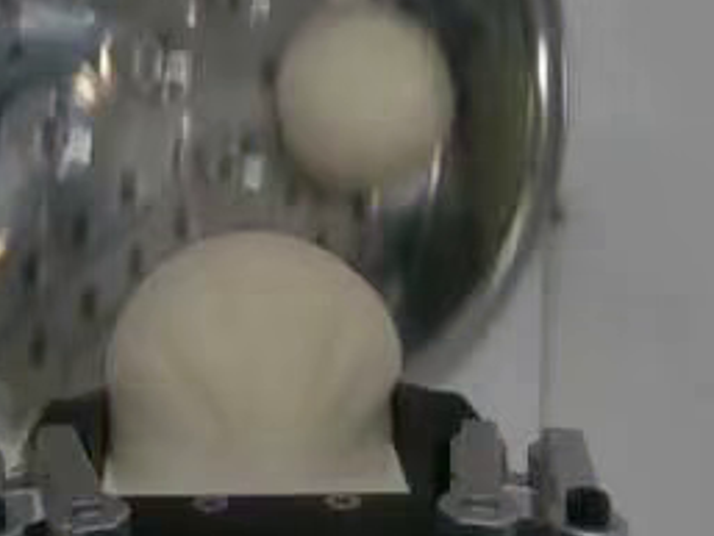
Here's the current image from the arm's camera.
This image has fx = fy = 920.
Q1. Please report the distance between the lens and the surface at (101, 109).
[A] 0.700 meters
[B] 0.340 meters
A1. [B]

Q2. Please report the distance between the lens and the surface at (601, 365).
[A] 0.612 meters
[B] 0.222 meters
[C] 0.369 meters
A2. [A]

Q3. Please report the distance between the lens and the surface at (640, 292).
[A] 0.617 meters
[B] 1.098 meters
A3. [A]

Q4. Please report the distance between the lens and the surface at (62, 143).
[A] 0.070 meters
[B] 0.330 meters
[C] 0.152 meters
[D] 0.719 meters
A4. [B]

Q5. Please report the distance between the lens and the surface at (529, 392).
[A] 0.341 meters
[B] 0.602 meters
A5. [B]

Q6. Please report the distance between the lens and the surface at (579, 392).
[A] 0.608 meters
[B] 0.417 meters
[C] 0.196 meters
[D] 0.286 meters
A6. [A]

